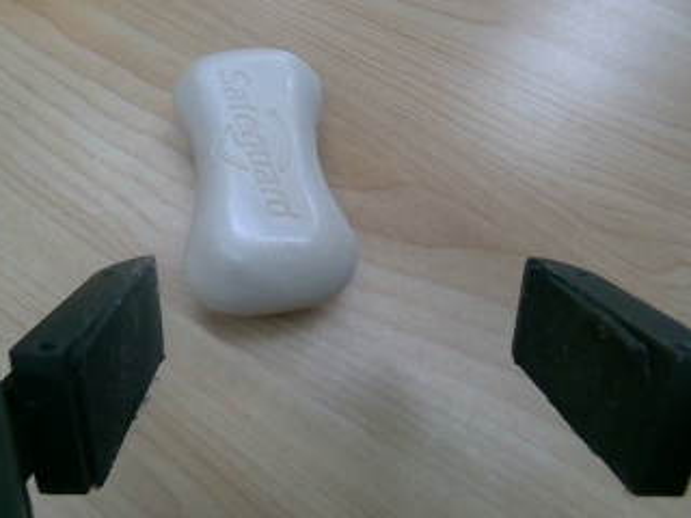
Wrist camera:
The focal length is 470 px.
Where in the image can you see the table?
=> 515,130
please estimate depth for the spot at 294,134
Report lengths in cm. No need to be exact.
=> 14
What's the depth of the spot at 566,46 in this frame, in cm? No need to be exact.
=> 21
